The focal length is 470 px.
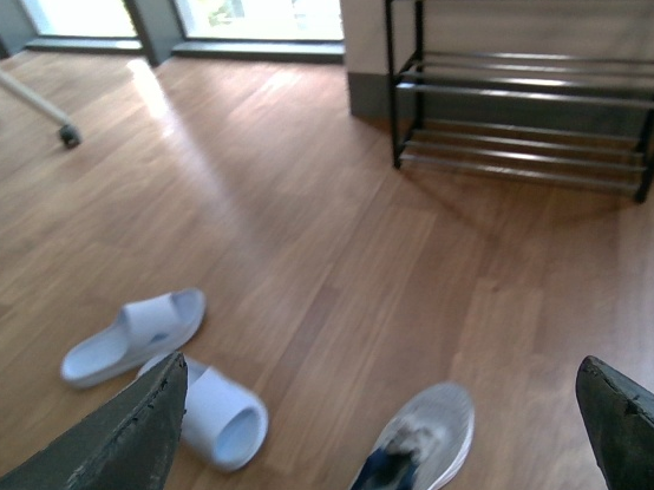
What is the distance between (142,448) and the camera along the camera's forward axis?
0.079 m

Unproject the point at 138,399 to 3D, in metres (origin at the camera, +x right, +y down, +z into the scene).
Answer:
(-0.032, 0.027, 0.081)

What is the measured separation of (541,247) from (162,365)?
0.807 m

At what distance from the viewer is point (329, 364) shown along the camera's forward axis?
26.97 inches

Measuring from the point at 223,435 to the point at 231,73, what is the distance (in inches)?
52.20

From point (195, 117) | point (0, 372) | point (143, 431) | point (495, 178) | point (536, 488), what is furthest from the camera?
point (195, 117)

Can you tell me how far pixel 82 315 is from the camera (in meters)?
0.849

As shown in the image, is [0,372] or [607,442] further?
[0,372]

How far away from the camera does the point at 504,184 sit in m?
0.939

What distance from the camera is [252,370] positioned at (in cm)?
70.4

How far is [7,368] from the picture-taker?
0.782 m

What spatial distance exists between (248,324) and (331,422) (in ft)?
0.754

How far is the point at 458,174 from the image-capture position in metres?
0.990

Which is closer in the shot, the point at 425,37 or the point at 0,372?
the point at 0,372

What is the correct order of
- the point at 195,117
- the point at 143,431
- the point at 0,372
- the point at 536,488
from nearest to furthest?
1. the point at 143,431
2. the point at 536,488
3. the point at 0,372
4. the point at 195,117

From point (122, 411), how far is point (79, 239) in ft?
3.552

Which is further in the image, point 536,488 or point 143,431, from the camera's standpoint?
point 536,488

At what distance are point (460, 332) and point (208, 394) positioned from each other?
1.207 ft

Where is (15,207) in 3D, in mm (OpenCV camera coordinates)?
(-770, -93, 1186)

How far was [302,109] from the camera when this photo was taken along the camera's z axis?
133.3 centimetres

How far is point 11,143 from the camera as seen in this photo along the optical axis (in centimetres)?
147.3

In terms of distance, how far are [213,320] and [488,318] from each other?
0.443 meters

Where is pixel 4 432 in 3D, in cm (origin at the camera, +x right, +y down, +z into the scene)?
(-47.1, 27.5, 68.7)
